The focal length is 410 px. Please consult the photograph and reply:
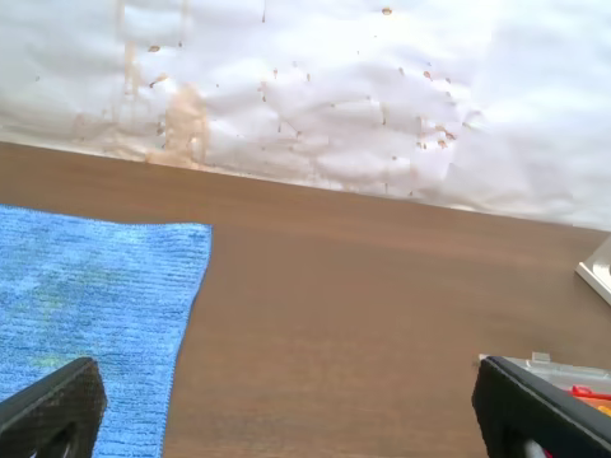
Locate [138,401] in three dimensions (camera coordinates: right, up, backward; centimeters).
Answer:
(-11.0, -11.4, -26.4)

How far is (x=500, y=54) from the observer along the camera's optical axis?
56.3cm

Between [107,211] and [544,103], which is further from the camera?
[544,103]

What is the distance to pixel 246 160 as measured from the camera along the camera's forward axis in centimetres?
60.8

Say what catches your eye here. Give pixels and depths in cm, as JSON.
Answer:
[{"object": "cloth", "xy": [21, 305], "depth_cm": 31.3}]

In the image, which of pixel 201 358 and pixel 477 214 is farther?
pixel 477 214

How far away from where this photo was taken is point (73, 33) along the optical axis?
1.686 feet

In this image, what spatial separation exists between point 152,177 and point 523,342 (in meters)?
0.478

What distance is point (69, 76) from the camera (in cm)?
53.7

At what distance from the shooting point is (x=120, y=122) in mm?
569

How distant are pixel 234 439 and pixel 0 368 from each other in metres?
0.165

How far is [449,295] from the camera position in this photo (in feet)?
1.464

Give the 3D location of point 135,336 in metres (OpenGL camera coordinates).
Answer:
(-0.131, -0.083, -0.309)

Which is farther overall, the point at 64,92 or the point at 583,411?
the point at 64,92

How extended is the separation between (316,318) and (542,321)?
241 millimetres

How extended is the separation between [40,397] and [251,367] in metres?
0.247

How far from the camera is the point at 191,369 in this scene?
29.7 centimetres

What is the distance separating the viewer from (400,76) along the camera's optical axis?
567 millimetres
